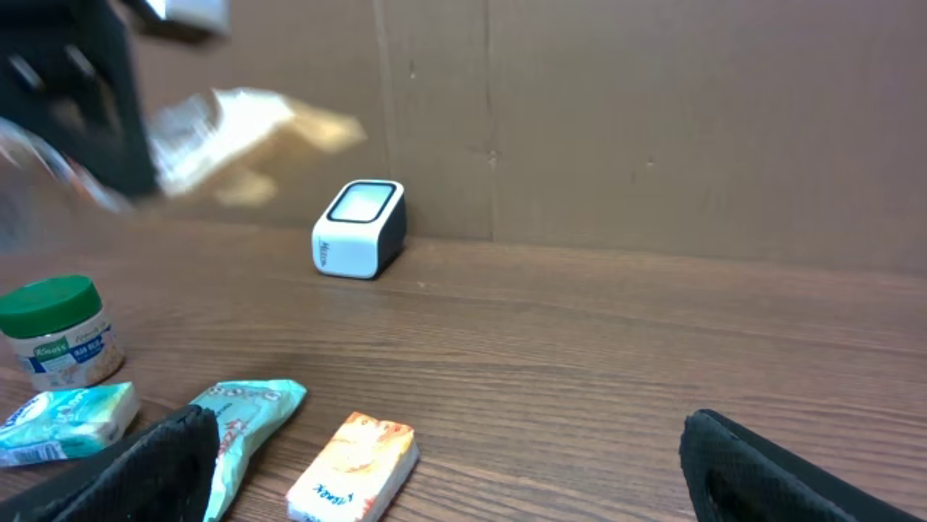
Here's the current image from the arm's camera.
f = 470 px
Suppose a half-photo thumbnail must exclude the jar at (55, 326). Which half, right or left, should it show?
right
Scanning sideways across the image, starting from which edge, right or left, would the jar at (55, 326) turn up sooner?
left
On a round trip from its current spot to the teal packet at (252, 405) and back, does the gripper's return leg head left in the camera view?
no
Would a line sliding down from the top of the photo reach the teal packet at (252, 405) before the jar at (55, 326)?
no
Right or left: which direction should I push the teal packet at (252, 405) to close its gap with the photo's centre line?
right
